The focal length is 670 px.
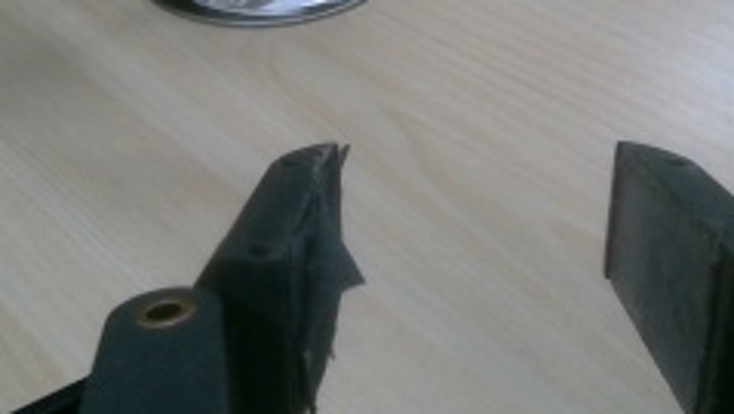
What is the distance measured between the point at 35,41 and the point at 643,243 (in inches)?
12.12

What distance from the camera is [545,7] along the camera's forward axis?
320 mm

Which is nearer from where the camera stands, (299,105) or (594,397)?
(594,397)

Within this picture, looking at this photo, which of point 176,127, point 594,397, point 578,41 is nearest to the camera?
point 594,397

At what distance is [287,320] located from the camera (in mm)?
73

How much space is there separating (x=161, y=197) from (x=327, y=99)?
79 millimetres

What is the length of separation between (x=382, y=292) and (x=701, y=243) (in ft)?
0.521

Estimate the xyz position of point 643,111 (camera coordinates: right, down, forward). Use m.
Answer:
(0.118, -0.040, 0.274)

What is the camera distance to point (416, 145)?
0.266m

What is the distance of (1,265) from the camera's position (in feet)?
0.787

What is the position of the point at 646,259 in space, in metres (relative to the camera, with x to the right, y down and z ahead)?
(0.037, 0.007, 0.087)

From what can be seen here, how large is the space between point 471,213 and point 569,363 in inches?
2.52

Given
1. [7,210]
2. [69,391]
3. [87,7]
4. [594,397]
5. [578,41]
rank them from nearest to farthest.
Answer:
[69,391], [594,397], [7,210], [578,41], [87,7]

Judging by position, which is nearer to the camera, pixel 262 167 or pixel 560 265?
pixel 560 265

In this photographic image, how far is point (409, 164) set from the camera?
0.260m

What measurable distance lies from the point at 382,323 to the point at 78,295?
0.101 m

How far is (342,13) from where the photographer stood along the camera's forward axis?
322mm

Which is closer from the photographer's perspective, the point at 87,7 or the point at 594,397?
the point at 594,397

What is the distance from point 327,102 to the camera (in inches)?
11.17

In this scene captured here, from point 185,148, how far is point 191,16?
8.6 centimetres

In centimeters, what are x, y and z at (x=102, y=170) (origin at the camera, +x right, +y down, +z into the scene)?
(-10.1, -1.5, 26.5)

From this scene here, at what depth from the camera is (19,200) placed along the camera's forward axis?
25.6 centimetres

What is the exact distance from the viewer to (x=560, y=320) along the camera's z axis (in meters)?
0.217
